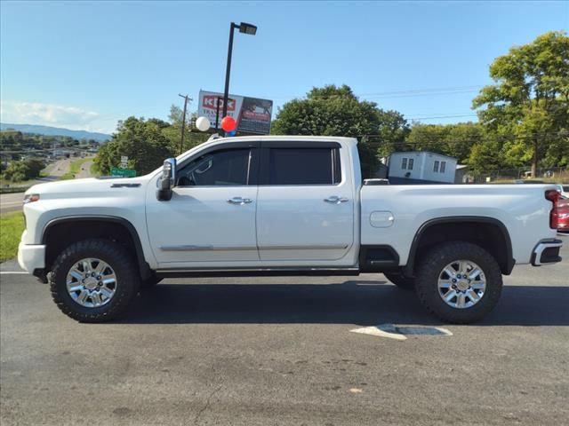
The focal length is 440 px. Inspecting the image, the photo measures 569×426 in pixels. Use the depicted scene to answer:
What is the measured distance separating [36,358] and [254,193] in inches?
99.6

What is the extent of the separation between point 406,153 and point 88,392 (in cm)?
5602

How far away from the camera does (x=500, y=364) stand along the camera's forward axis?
3.70m

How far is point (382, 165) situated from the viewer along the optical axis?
5278 cm

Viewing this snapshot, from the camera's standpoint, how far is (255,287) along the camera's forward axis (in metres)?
6.36

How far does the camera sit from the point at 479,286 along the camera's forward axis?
4.65 metres

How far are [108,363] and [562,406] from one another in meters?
3.50

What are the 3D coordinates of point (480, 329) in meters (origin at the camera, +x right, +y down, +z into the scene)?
(2.01, 1.20, 4.53)

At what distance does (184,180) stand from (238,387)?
7.61 feet

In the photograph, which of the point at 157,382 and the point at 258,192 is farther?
the point at 258,192

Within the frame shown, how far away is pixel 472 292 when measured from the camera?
15.3 feet

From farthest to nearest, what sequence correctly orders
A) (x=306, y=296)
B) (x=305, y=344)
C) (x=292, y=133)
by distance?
(x=292, y=133), (x=306, y=296), (x=305, y=344)

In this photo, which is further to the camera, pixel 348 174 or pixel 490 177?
pixel 490 177

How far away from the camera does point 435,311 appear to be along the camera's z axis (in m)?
4.67

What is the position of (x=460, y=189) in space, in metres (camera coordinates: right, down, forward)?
(1.87, -0.25, 4.67)

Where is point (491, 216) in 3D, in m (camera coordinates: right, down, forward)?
(2.16, 0.04, 4.60)

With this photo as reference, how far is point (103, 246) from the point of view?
4.68m

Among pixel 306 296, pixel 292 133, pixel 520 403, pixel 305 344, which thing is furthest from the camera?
pixel 292 133

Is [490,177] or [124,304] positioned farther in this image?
[490,177]

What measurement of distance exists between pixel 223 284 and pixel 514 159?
45486 mm

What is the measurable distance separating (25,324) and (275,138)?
3.43 m

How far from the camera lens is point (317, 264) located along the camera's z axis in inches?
187

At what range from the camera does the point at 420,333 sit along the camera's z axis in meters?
4.43
